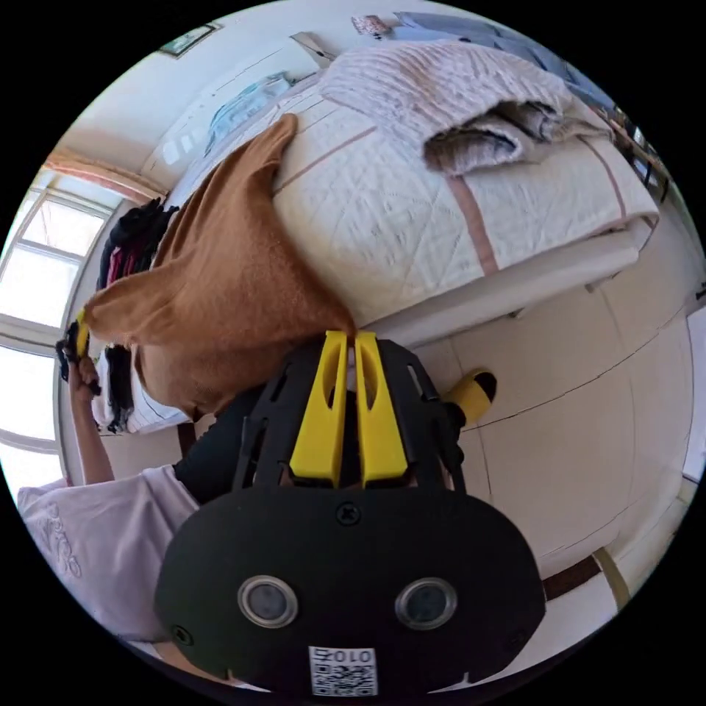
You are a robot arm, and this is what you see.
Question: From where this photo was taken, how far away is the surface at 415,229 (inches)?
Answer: 4.9 inches

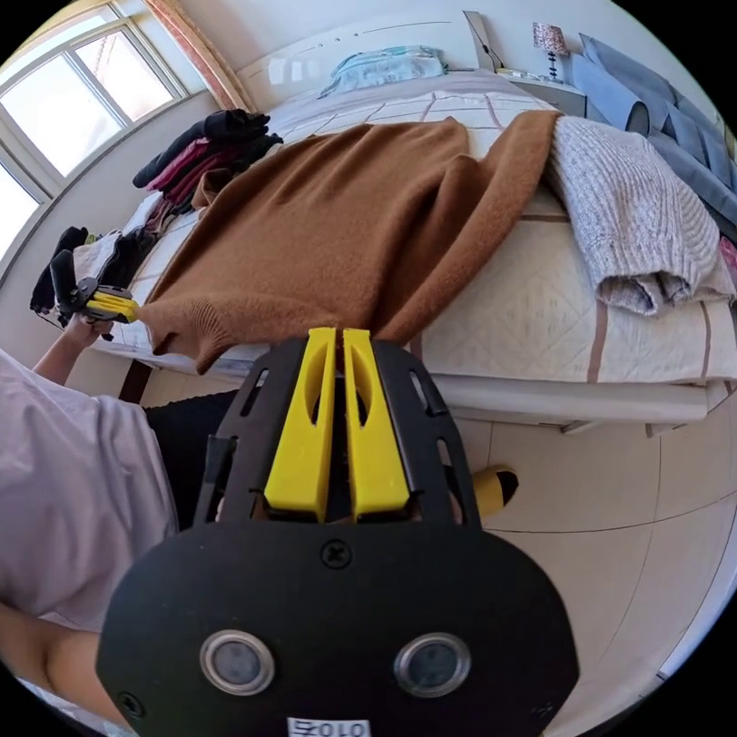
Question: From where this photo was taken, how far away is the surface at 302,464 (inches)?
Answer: 2.6 inches

